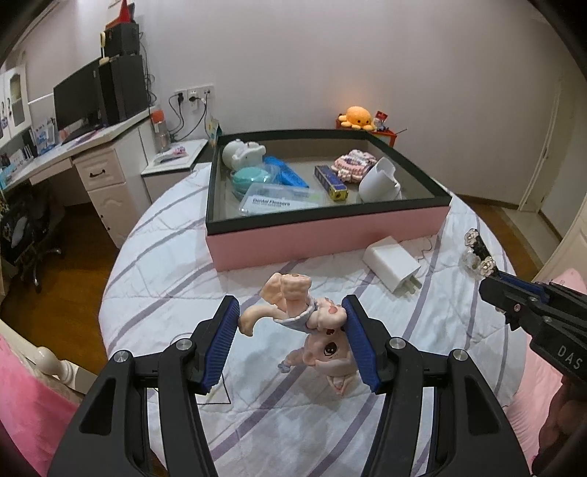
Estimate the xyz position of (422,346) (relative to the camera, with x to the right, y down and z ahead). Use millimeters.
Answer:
(115, 90, 155)

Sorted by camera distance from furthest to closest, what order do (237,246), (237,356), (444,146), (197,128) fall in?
1. (444,146)
2. (197,128)
3. (237,246)
4. (237,356)

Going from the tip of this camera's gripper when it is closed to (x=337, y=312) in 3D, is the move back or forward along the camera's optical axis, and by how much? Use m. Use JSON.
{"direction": "back", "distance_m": 0.024}

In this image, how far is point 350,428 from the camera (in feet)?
0.37

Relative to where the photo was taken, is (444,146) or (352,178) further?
(444,146)

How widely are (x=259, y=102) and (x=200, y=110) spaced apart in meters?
0.36

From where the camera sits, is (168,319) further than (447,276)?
No

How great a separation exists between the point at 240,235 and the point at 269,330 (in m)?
0.08

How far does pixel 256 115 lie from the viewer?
3.891ft

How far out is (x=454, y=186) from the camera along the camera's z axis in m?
1.61

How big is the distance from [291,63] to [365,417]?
141.0cm

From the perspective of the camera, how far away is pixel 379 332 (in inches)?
3.27

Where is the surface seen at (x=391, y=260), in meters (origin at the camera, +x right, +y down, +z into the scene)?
(0.100, 0.018, 0.202)

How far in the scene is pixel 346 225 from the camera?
0.678 ft

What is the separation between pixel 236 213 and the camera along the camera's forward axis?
10.60 inches

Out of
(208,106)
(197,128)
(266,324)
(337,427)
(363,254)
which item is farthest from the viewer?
(197,128)

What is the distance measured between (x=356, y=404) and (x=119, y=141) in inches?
46.13

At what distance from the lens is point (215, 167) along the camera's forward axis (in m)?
0.27

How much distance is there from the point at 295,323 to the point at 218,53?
1.39m

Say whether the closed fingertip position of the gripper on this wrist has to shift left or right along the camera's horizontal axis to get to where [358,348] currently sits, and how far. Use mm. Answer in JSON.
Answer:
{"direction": "right", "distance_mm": 30}

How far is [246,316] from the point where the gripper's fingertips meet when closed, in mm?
28

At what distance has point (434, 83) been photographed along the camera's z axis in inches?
39.64

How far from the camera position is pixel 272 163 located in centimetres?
33.0

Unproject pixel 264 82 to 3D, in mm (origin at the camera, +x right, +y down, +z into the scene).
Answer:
(-134, -902, 1046)

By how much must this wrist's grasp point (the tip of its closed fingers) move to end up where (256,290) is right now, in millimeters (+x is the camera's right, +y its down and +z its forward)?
(-28, 8, 66)

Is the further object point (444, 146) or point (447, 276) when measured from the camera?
point (444, 146)

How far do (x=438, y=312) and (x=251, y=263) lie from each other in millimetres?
190
